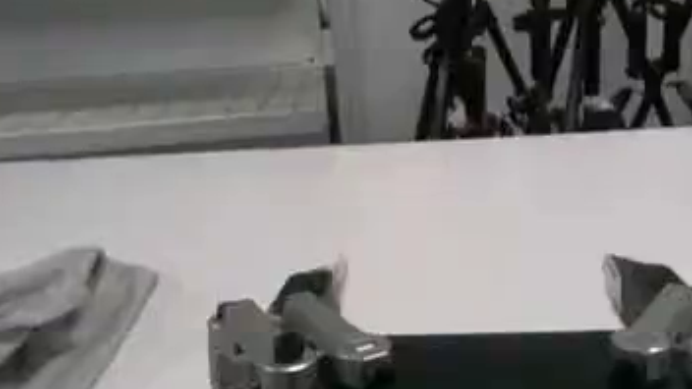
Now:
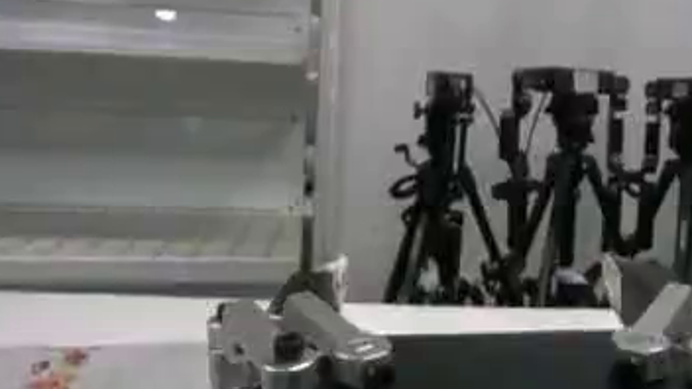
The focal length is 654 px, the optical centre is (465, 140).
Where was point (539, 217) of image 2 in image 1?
[563, 46]
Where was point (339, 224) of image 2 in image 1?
[360, 69]
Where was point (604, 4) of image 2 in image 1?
out of view
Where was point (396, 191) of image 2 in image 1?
[415, 32]
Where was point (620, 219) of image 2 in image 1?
[646, 42]
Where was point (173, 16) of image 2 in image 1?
out of view
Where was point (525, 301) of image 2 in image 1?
[554, 128]
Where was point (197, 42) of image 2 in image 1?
out of view
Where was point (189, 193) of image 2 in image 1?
[210, 53]
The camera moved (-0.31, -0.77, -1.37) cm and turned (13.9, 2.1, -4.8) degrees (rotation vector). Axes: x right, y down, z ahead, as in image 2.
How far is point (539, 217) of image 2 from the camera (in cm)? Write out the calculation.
Same point in image 1: (563, 46)
Lens distortion: small
Corrected for the turn = (563, 46) rotated by (-13.9, -2.1, 4.8) degrees = (539, 213)
Shift in y = 213 - 217 = -4 px, too small to triangulate
Depth by eye ≈ 130.6 cm
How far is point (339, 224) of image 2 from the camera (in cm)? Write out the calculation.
Same point in image 1: (360, 69)
Lens distortion: small
Corrected for the turn = (360, 69) rotated by (-13.9, -2.1, 4.8) degrees = (335, 219)
Shift in y = 219 - 224 = -5 px, too small to triangulate
Depth by eye ≈ 158.8 cm
